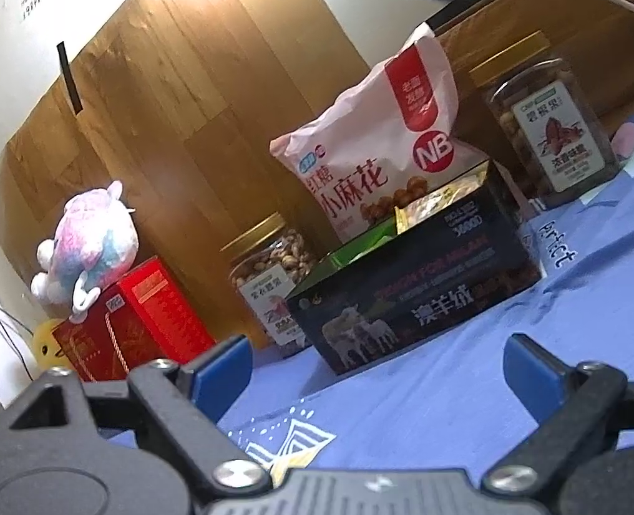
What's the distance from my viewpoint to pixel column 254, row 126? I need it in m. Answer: 0.578 meters
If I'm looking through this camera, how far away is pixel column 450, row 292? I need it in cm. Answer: 34.1 centimeters
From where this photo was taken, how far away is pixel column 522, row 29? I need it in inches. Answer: 17.2 inches
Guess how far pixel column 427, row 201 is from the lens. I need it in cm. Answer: 40.3 centimeters
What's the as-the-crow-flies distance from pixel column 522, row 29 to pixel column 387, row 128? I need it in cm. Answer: 19.7 centimeters
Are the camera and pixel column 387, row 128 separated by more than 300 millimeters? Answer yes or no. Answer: Yes
